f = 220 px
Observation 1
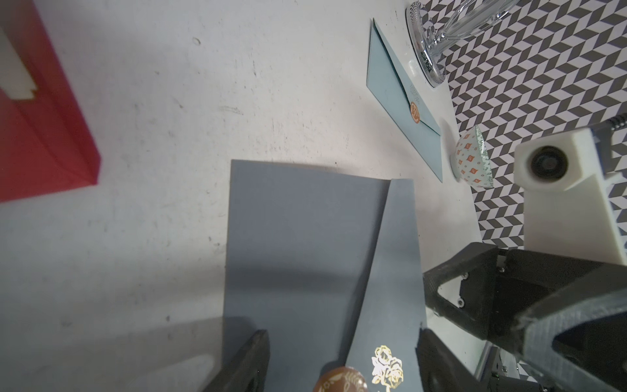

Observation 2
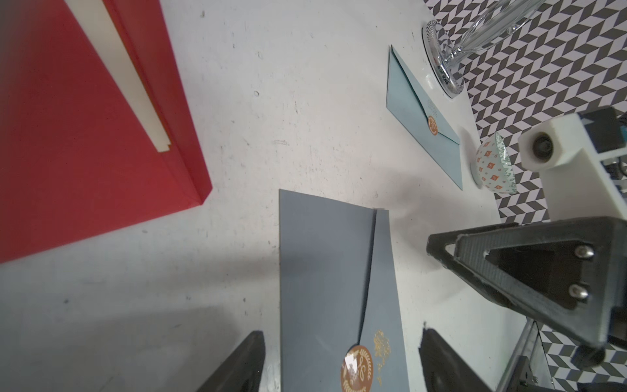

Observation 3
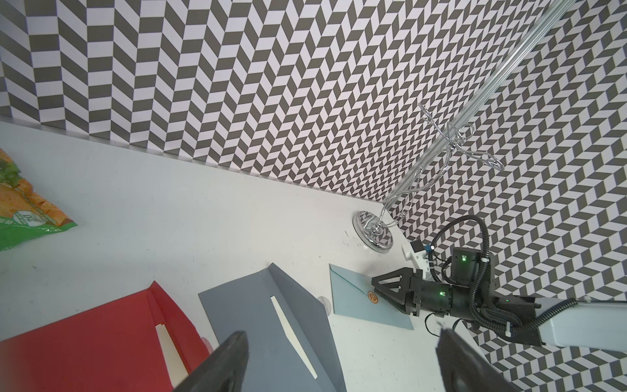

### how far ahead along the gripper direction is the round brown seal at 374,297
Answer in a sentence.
Counting only the direction the gripper points, the round brown seal at 374,297 is ahead of the jaw tips by 30.3 centimetres.

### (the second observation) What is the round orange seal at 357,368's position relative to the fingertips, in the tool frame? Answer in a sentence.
The fingertips will meet the round orange seal at 357,368 after a gripper-frame move of 1.6 centimetres to the right, 7.0 centimetres down and 2.6 centimetres forward.

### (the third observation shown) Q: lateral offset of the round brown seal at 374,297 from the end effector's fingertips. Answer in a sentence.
To be in line with the round brown seal at 374,297, the fingertips should slide 9.4 centimetres to the right.

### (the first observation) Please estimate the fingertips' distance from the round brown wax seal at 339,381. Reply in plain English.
Straight-line range from the fingertips to the round brown wax seal at 339,381: 2.4 centimetres.

